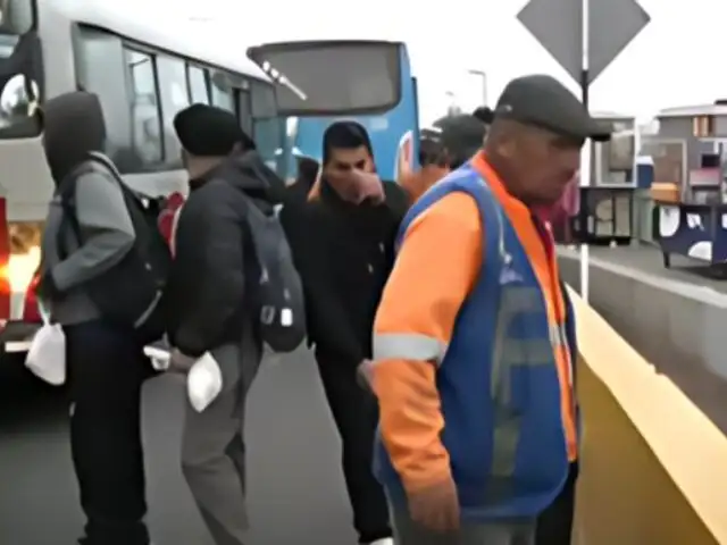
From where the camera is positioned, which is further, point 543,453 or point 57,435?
point 57,435

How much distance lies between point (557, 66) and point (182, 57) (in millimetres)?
1825

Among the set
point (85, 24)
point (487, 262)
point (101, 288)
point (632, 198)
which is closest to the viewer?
point (487, 262)

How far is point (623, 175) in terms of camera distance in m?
18.2

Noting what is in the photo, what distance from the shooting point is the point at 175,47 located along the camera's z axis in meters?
5.43

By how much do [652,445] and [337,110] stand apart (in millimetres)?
2588

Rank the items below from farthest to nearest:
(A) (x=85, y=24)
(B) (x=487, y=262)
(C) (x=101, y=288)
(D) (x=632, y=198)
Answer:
(D) (x=632, y=198) > (A) (x=85, y=24) > (C) (x=101, y=288) > (B) (x=487, y=262)

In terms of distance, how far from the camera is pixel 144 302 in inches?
165

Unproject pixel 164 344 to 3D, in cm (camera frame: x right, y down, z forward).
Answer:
(-62, 23, 427)

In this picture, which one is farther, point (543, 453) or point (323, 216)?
point (323, 216)

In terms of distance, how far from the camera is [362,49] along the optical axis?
7.12 meters

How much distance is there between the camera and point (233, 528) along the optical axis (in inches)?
176

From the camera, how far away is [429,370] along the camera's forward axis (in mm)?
2500

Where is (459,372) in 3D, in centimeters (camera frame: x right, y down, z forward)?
(18, 19, 258)

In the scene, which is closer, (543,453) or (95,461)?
(543,453)

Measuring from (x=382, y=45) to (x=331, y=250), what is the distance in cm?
296

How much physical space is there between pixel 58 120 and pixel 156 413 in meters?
0.97

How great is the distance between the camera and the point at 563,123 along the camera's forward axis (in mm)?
2643

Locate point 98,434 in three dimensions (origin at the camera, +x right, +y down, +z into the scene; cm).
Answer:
(-84, 51, 432)

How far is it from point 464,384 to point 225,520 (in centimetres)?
206

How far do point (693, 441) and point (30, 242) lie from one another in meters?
2.20

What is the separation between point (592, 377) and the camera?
16.6ft

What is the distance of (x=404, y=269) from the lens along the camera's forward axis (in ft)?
8.34
